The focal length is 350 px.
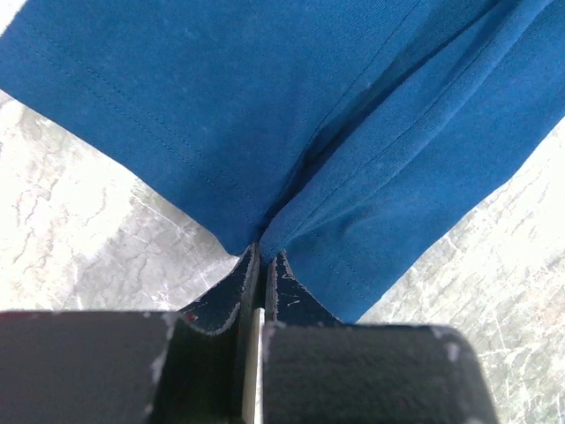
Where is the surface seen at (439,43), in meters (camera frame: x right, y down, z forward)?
(0.070, -0.076, 0.152)

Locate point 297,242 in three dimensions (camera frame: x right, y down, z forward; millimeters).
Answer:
(8, 14, 169)

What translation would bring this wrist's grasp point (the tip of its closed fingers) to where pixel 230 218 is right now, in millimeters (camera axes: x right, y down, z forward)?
(-18, -16, 12)

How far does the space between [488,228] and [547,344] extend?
0.104m

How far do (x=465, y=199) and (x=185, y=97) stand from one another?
14.3 cm

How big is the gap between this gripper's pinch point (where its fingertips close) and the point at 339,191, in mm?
42

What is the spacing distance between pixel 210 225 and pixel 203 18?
0.286ft

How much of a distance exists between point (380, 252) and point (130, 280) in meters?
0.126

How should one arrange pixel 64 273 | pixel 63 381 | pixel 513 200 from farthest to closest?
pixel 513 200
pixel 64 273
pixel 63 381

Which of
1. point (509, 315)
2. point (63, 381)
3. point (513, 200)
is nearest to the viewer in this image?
point (63, 381)

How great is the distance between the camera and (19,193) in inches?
5.89

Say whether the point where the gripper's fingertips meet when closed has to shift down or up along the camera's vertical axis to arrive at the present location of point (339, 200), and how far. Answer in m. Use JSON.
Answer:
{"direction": "up", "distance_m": 0.024}

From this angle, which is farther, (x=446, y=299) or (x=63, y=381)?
(x=446, y=299)

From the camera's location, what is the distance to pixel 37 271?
16.2cm

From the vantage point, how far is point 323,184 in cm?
14.9

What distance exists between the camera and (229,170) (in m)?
0.156

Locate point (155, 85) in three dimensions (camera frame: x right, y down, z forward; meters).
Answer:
(-0.052, -0.053, 0.142)

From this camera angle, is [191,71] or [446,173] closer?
[191,71]

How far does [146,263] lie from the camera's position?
0.552 feet

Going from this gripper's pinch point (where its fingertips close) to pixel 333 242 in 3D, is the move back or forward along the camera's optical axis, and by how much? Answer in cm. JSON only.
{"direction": "forward", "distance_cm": 2.2}

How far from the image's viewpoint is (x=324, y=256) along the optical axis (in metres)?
0.172

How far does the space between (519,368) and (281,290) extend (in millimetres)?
222

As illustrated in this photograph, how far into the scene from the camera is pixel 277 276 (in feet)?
0.350

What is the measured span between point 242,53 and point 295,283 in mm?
97

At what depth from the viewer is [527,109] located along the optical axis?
166 millimetres

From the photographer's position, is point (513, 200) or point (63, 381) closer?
point (63, 381)

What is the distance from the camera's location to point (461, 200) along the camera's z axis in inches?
6.85
